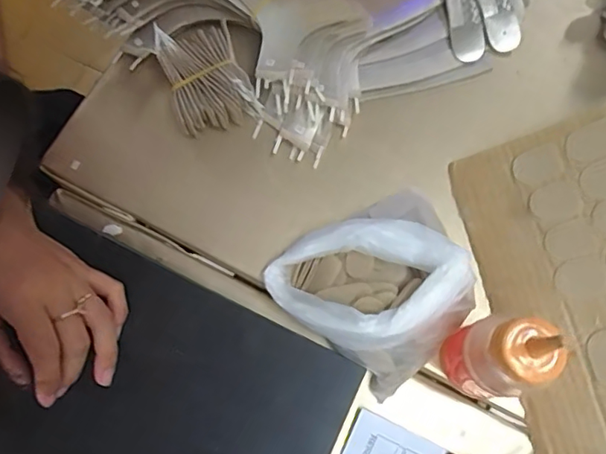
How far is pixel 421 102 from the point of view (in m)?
0.456

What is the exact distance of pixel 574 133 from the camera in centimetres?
39.1

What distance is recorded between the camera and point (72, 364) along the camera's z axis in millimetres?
351

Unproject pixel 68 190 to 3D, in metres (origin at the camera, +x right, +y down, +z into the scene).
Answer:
(-0.193, -0.030, 0.444)

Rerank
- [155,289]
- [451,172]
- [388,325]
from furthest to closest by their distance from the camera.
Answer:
1. [451,172]
2. [155,289]
3. [388,325]

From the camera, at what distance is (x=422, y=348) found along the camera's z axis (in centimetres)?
36.9

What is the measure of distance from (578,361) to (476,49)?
10.45 inches

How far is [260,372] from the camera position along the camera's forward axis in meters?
0.386

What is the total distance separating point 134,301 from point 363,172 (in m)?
0.209

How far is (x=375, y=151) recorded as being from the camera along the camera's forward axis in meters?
0.457

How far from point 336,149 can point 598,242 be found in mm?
208

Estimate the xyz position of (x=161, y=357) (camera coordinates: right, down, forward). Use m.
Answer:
(-0.101, 0.093, 0.385)

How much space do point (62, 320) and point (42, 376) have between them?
3.7 centimetres

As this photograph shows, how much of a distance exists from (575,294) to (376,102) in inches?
8.53

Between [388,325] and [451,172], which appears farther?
[451,172]

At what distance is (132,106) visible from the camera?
46.8 centimetres

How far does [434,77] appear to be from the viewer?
1.507 feet

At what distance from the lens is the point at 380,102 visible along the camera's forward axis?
459 millimetres

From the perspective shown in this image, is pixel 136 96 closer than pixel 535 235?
No

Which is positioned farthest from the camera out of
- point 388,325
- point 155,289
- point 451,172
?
point 451,172

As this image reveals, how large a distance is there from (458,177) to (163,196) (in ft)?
0.791

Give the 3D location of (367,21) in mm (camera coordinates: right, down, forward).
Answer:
(54, -171, 448)
